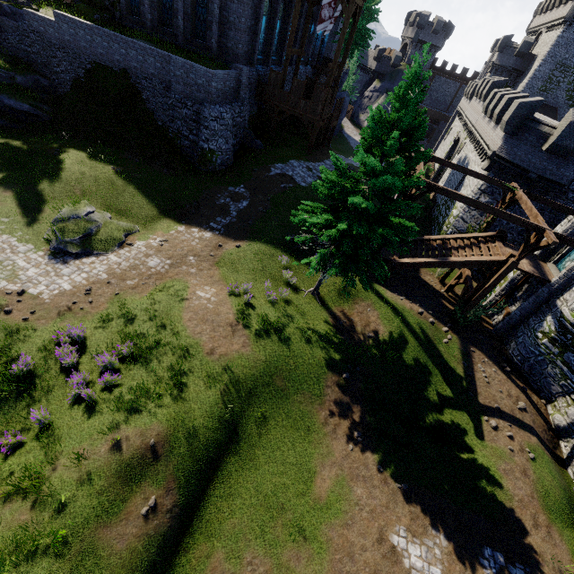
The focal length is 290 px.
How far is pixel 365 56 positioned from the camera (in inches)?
2277

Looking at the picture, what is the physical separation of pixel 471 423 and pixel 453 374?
7.84ft

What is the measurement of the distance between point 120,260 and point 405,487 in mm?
17066

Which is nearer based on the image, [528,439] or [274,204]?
[528,439]

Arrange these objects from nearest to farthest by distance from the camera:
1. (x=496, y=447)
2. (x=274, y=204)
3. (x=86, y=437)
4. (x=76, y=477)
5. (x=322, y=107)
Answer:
(x=76, y=477)
(x=86, y=437)
(x=496, y=447)
(x=274, y=204)
(x=322, y=107)

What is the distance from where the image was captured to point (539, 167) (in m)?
18.7

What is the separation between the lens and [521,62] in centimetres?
4272

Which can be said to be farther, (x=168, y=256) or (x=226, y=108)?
(x=226, y=108)

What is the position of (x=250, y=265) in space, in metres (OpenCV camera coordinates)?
(-2.18, -1.32, 17.20)

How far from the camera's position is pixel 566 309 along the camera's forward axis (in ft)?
47.6

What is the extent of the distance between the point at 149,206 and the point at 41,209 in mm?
5869

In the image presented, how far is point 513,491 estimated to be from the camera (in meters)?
11.3

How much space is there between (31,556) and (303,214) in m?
13.5

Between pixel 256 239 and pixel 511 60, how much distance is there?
53630 millimetres

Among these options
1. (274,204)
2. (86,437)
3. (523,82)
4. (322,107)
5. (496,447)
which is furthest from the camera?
(523,82)

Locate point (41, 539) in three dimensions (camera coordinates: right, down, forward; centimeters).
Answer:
(-586, 603, 685)

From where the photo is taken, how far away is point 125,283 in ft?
48.6

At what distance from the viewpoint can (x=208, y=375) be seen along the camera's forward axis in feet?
37.3

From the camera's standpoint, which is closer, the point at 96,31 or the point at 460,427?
the point at 460,427

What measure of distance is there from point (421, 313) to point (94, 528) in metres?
16.6

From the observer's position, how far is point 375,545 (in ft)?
30.7

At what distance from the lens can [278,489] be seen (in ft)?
32.9

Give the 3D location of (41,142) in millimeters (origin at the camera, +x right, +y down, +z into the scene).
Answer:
(-18429, -10882, 21562)
